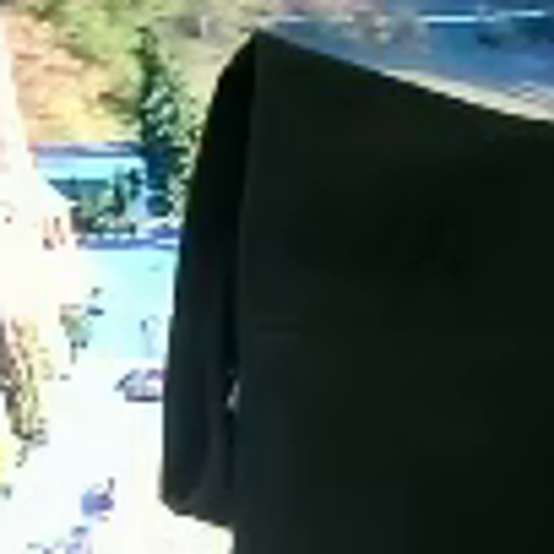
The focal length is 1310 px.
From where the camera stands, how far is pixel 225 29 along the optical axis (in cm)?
42.6

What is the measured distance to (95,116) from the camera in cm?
41.6

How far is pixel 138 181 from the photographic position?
0.41 metres

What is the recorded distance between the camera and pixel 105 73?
41.9 centimetres

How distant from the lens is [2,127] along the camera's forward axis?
412 mm

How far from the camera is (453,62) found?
434mm

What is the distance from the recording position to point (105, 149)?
16.35 inches

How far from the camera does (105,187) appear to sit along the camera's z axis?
1.357ft

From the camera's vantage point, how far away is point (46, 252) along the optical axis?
0.41m
